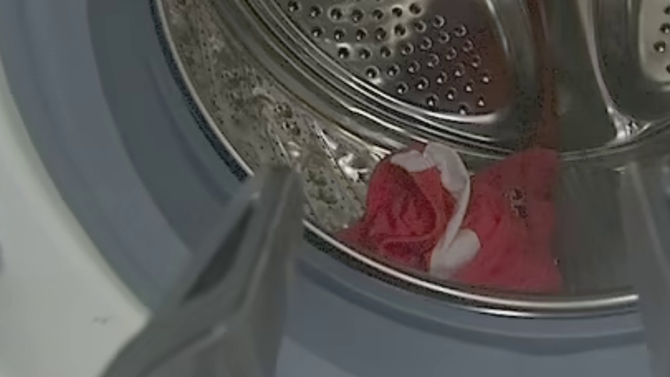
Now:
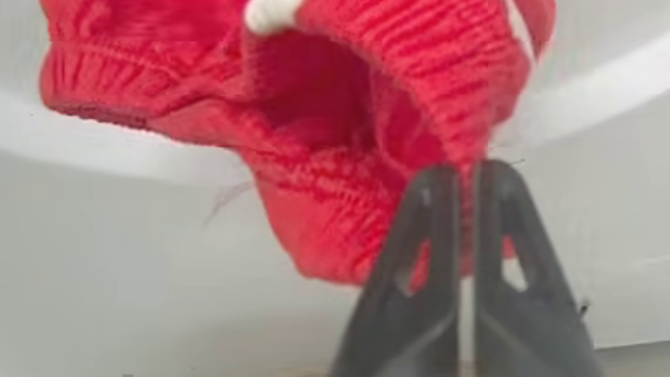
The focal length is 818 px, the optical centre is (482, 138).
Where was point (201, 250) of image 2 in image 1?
out of view
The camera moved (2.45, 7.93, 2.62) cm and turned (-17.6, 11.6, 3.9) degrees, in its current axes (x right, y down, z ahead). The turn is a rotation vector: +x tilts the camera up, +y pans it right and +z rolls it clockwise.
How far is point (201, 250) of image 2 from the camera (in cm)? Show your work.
Same point in image 1: out of view, so can't triangulate
Estimated depth ≈ 38.2 cm
